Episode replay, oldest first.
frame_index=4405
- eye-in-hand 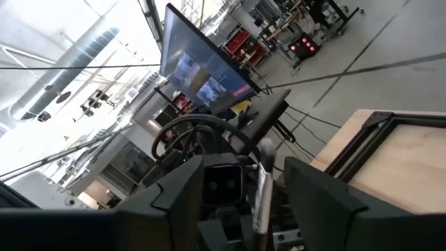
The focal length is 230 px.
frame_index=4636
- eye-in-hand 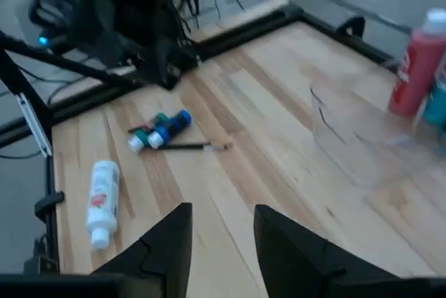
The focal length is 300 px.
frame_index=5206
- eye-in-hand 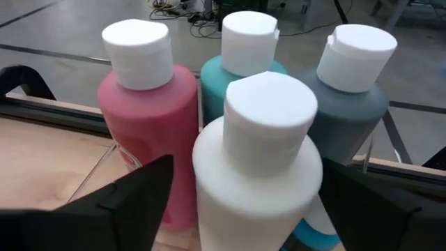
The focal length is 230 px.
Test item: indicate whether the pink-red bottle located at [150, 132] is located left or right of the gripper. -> The answer is left.
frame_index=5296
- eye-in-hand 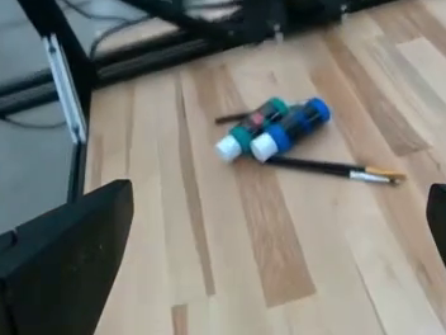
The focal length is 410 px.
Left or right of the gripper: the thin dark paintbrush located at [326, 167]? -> Hmm, right.
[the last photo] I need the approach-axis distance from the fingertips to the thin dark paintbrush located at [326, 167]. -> Around 315 millimetres to go.
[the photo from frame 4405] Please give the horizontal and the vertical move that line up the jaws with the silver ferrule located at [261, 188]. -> Slide 9 millimetres to the right and 12 millimetres down.
